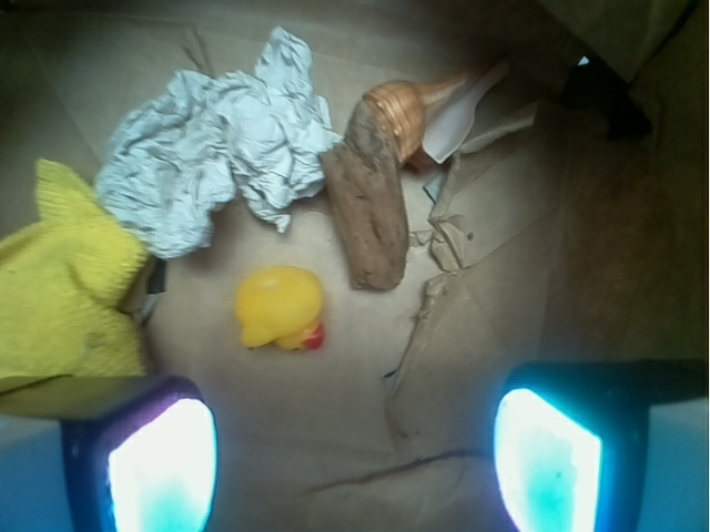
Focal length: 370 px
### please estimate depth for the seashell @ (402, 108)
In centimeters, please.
11 centimeters

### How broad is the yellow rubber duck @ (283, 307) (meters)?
0.03 meters

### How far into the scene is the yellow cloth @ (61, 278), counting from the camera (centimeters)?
10 centimeters

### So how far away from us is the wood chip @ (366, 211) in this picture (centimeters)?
11 centimeters

